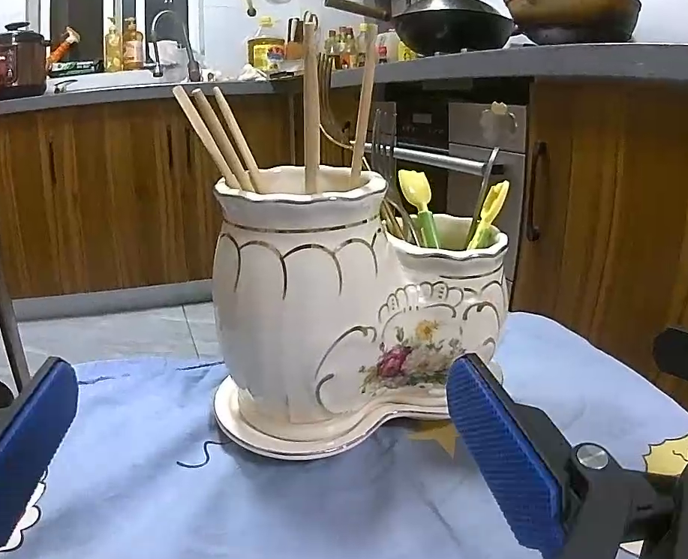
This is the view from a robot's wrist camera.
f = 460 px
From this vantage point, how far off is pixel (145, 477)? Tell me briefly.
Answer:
Looks like 207 mm.
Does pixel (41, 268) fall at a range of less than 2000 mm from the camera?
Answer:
yes
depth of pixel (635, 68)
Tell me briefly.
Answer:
425 mm from the camera.
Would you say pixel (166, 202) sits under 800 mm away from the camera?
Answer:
no
